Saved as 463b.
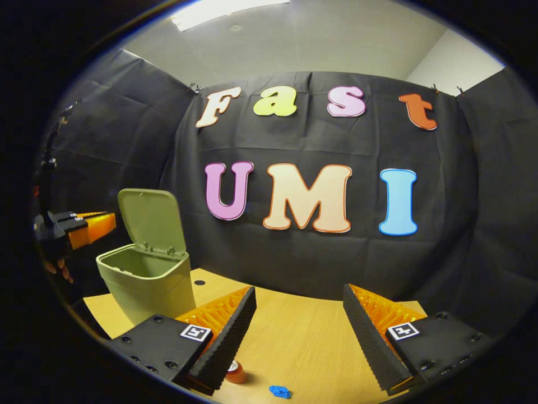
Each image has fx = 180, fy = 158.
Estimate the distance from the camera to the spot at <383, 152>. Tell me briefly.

622 mm, roughly.

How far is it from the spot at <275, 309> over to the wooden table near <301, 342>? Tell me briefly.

I'd say 212 mm.

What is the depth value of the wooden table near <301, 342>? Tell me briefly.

Its depth is about 371 mm.

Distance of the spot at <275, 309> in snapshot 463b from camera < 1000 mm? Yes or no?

Yes.

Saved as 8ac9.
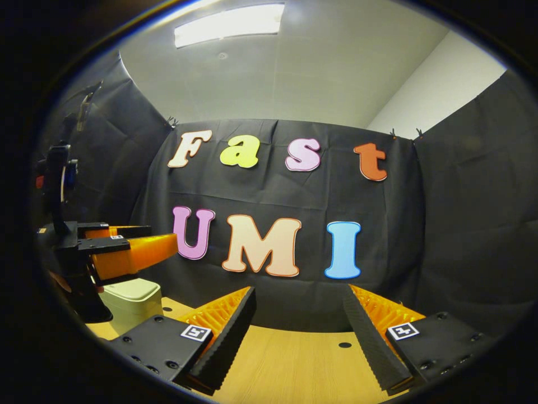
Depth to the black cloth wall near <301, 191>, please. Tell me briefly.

Approximately 865 mm.

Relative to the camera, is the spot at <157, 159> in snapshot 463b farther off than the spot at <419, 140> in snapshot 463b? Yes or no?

Yes.

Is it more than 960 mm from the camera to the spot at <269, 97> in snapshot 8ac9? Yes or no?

Yes.

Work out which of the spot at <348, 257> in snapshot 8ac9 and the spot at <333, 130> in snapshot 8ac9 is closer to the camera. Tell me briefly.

The spot at <348, 257> in snapshot 8ac9, it seems.

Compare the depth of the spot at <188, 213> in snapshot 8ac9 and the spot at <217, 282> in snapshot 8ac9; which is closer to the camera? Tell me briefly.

The spot at <217, 282> in snapshot 8ac9 is closest.

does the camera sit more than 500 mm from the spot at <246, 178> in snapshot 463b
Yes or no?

Yes.

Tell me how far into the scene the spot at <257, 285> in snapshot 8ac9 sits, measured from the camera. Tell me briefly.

Approximately 725 mm.

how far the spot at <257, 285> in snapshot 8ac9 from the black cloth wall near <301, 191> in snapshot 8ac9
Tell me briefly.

It comes to 528 mm.

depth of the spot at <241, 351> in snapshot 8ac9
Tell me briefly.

Around 456 mm.

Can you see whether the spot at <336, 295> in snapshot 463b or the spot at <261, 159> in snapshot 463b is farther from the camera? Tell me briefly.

That's the spot at <261, 159> in snapshot 463b.

